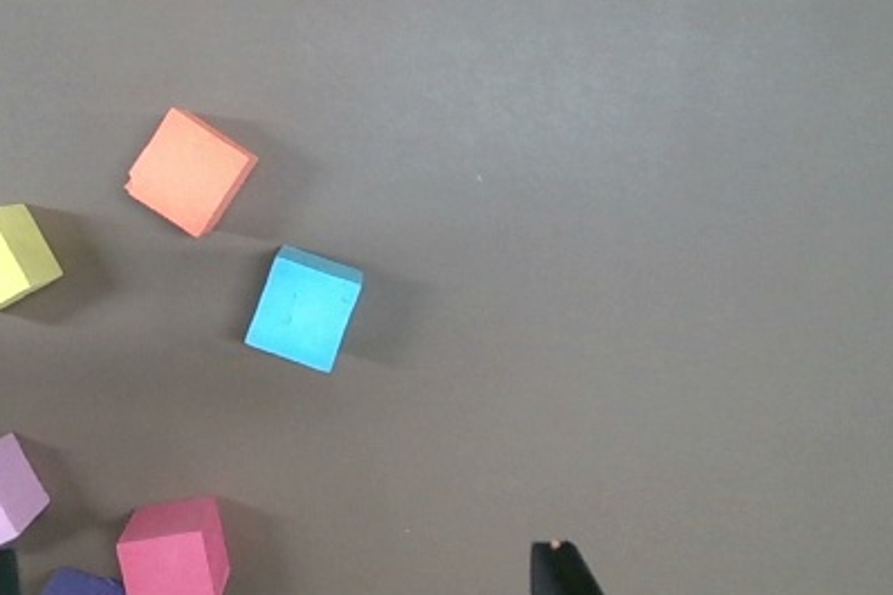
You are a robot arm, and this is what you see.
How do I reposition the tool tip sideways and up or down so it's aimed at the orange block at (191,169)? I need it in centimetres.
7.6 to the left / 5.9 up
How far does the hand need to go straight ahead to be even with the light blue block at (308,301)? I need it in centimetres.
39.3
